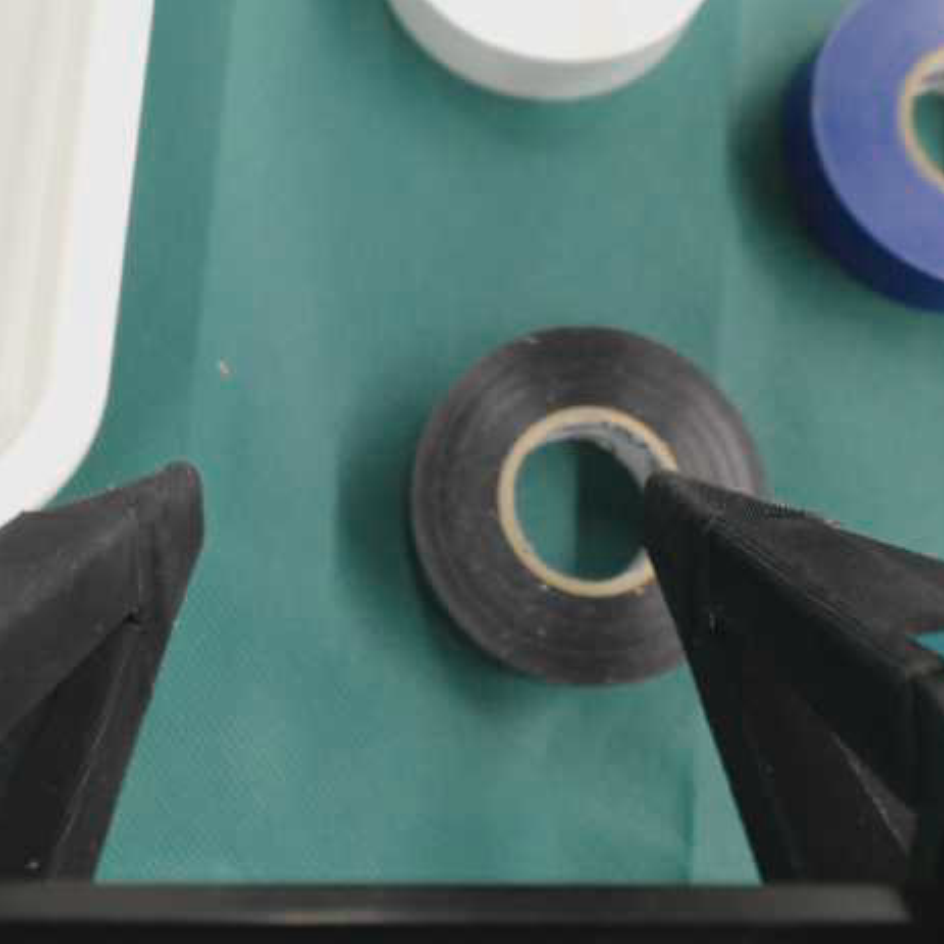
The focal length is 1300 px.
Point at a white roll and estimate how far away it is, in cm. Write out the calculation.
Position in the image: (527, 31)
Endpoints: (408, 32), (682, 32)
Apparent size = 682 - 408 = 274 px
True size ≈ 5.8 cm
Distance from the camera = focal length · true size / apparent size = 1300 · 5.8 / 274 = 27.5 cm
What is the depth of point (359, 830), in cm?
25.0
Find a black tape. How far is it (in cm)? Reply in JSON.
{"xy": [608, 388], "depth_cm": 25.6}
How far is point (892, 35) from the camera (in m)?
0.281
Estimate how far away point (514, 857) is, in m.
0.252
